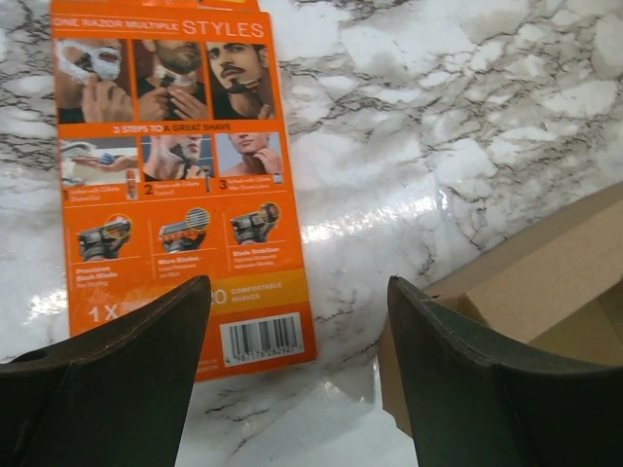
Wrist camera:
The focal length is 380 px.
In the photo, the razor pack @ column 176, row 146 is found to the left of the gripper.
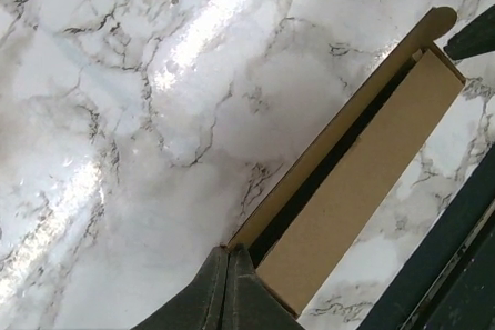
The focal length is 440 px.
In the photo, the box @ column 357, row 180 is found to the right of the gripper.
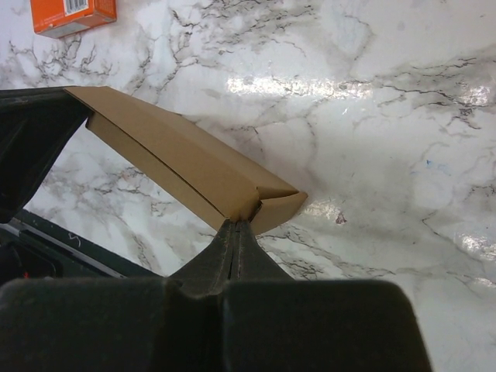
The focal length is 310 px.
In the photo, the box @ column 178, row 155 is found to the left of the gripper.
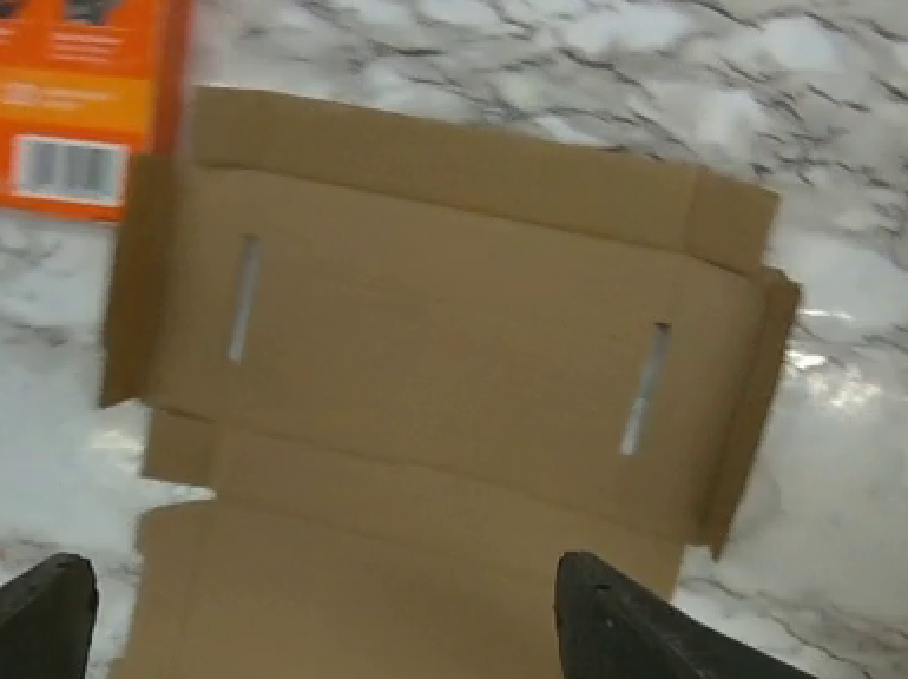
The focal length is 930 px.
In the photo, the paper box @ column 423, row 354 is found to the right of the gripper.
